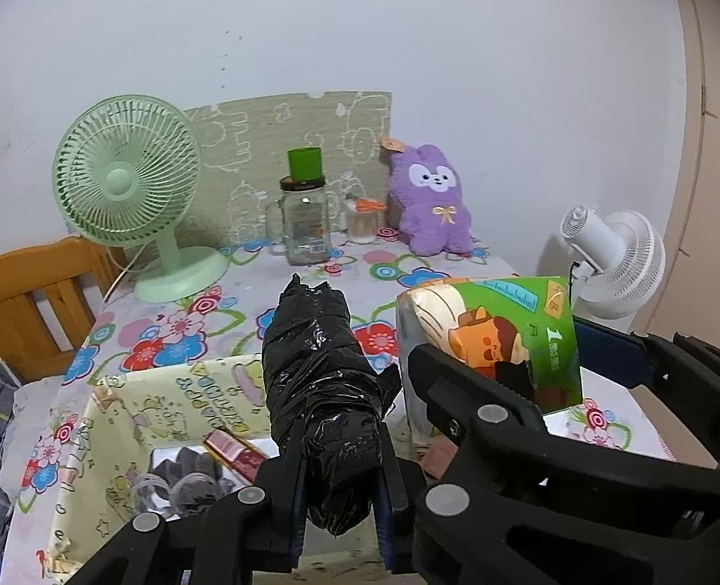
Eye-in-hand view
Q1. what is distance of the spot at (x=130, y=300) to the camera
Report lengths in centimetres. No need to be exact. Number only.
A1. 49

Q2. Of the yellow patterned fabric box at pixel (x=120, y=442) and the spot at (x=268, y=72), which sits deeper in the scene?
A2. spot at (x=268, y=72)

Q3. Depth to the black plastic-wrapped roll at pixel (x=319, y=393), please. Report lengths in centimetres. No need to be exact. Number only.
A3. 11

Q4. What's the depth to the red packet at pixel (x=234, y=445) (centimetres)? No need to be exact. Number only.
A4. 21

